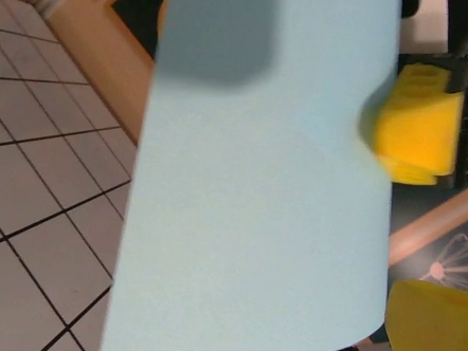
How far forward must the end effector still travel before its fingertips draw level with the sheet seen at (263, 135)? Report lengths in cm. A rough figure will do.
6
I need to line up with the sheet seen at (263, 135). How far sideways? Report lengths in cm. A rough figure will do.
right: 3
